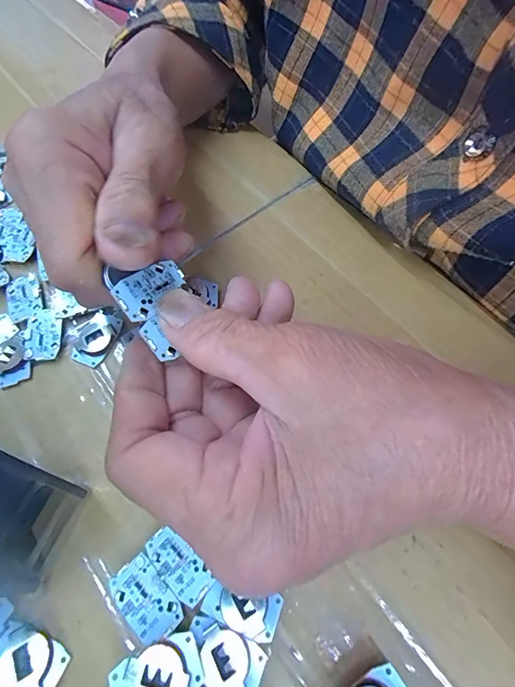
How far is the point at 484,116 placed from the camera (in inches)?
6.51

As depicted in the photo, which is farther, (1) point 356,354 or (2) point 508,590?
(2) point 508,590

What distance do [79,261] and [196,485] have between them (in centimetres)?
8.7

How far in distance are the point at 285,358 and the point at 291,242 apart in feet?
0.476

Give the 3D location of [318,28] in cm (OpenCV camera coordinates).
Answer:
(3.7, -19.4, 21.9)

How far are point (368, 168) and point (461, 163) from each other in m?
0.048

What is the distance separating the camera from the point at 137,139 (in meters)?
0.138

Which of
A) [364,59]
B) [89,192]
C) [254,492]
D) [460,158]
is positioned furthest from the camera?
[364,59]

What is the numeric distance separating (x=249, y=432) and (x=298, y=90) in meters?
0.241

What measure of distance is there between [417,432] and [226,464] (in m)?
0.051

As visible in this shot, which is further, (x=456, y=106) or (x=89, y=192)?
(x=456, y=106)

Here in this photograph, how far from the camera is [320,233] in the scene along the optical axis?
23.5 cm

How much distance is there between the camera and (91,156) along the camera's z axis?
134 millimetres

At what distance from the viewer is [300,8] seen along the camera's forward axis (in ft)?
0.714

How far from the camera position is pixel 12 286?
0.210 m

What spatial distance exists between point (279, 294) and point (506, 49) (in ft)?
0.421

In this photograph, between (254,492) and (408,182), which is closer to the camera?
(254,492)

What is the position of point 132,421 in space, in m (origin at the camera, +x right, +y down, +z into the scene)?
(-0.040, 0.025, 0.121)

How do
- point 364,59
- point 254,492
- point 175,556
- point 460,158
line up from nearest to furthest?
point 254,492 < point 175,556 < point 460,158 < point 364,59

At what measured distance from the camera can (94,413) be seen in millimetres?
187

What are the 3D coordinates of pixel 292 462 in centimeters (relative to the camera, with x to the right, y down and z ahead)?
(0.9, 3.0, 9.9)

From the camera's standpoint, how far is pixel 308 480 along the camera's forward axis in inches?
3.75

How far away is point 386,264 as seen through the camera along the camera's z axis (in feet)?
0.727
